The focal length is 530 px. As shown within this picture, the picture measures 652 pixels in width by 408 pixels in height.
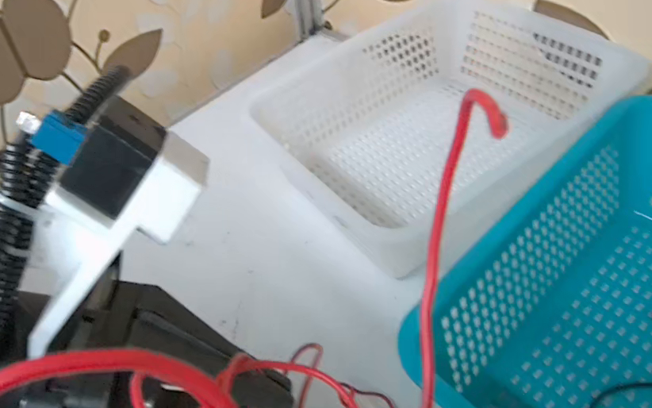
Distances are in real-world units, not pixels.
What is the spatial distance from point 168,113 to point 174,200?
2.193 ft

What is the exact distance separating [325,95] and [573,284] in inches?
13.54

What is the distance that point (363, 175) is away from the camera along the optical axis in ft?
2.134

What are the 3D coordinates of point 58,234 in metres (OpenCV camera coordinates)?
(-0.098, 0.011, 0.184)

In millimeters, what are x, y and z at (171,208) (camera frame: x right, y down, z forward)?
(-56, 1, 186)

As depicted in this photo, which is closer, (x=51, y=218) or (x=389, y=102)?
(x=51, y=218)

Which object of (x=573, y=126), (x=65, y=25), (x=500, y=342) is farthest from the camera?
(x=65, y=25)

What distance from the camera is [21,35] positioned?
23.54 inches

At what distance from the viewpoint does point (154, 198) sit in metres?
0.183

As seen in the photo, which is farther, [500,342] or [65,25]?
[65,25]

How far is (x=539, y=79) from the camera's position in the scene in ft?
2.187

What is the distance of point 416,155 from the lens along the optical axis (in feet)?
2.184

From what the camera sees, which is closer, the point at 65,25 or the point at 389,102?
the point at 65,25

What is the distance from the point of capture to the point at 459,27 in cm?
69.2

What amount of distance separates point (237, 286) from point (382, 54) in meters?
0.361

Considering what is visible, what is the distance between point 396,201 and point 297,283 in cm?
14.7

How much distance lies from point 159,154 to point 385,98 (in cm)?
59.8

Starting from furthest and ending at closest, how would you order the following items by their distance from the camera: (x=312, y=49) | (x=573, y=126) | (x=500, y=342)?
(x=312, y=49)
(x=573, y=126)
(x=500, y=342)

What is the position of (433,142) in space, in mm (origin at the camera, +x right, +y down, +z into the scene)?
(125, -73, 680)

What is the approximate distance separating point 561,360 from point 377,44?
412 mm

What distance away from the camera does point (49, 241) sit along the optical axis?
189mm

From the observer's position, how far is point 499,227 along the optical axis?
1.451 ft

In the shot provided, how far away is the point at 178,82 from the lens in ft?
2.608
